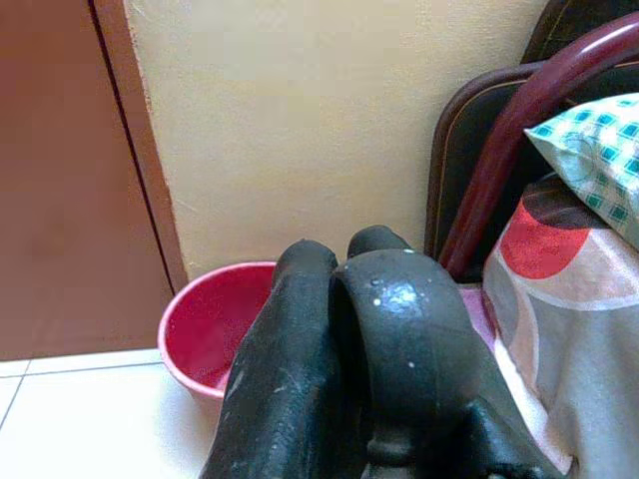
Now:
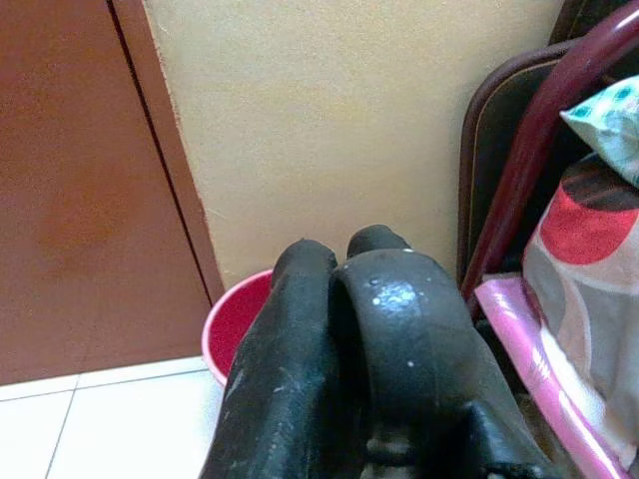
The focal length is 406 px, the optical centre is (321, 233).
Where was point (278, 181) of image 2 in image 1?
[248, 175]
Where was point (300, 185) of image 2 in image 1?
[270, 181]
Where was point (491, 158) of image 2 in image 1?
[459, 169]
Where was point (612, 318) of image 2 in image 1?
[559, 332]
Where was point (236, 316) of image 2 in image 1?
[197, 309]
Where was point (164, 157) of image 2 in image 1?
[132, 141]
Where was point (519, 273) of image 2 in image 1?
[479, 284]
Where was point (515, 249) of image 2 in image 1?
[477, 261]
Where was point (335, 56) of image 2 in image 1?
[312, 55]
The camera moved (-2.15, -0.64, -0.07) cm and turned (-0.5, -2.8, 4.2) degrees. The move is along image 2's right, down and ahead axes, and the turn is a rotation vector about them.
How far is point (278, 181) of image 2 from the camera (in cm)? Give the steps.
Same point in image 1: (248, 175)
Lens distortion: small
With the camera's turn undone = (248, 175) rotated by (0.5, 2.8, -4.2) degrees = (264, 177)
Shift in x = 264 - 278 = -14 px
Pixels from centre = 264 - 321 = -57 px
Depth = (focal length × move right - pixels from centre × move ahead) / shift = (406 × (-2.15) - (-57) × (-0.07)) / (-14) = (-872.9 - 3.99) / (-14) = -876.89 / (-14) = 62.6 cm
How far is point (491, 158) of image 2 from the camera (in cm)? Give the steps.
Same point in image 1: (459, 169)
Lens distortion: small
With the camera's turn undone = (459, 169) rotated by (0.5, 2.8, -4.2) degrees = (476, 153)
Shift in x = 476 - 491 = -15 px
Pixels from centre = 476 - 321 = 155 px
Depth = (focal length × move right - pixels from centre × move ahead) / shift = (406 × (-2.15) - 155 × (-0.07)) / (-15) = (-872.9 - (-10.85)) / (-15) = -862.05 / (-15) = 57.5 cm
